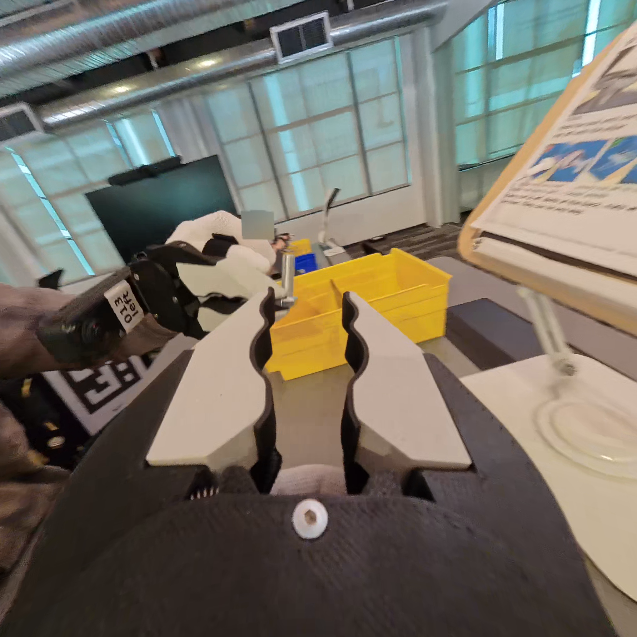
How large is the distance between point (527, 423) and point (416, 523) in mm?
320

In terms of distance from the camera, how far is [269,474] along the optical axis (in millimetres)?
301

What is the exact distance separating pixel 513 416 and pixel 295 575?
341 millimetres

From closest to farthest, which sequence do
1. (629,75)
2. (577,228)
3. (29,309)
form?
1. (577,228)
2. (629,75)
3. (29,309)

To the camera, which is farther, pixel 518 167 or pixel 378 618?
pixel 518 167

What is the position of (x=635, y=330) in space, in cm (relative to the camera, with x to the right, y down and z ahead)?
(17.8, 0.7, 16.9)

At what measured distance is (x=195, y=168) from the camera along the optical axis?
3.292 meters

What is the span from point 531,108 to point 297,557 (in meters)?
6.711

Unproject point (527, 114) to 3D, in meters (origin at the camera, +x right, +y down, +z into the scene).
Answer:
(3.338, -3.278, 4.781)

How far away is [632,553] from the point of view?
0.646 ft

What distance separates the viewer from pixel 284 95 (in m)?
4.392

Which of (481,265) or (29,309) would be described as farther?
(29,309)

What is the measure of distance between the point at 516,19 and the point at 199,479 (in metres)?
6.592

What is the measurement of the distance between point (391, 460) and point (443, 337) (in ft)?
1.426

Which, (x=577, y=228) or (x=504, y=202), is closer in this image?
(x=577, y=228)

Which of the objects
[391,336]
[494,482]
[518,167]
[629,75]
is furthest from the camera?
[518,167]

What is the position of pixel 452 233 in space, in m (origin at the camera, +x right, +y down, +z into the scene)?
(2.093, -1.347, 4.630)

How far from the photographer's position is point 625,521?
21.2 cm

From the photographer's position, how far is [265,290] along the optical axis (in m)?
0.127

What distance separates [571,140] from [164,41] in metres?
3.583

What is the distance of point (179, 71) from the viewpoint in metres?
3.460

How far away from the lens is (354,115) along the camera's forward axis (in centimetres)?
464.9

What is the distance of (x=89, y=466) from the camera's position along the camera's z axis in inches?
2.32
